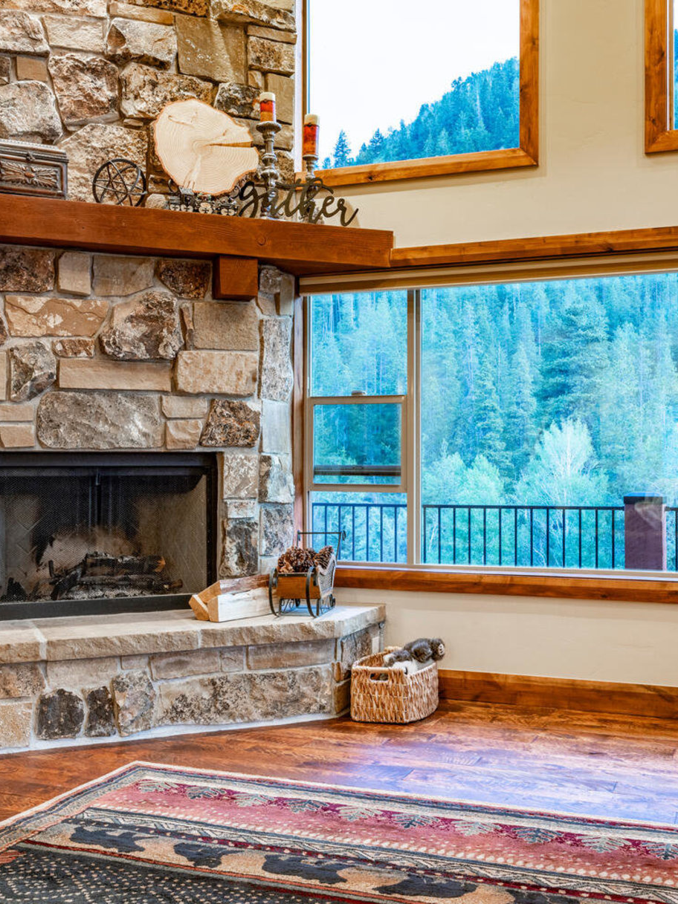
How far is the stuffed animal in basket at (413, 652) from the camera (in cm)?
400.4
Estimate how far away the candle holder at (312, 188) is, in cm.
412.5
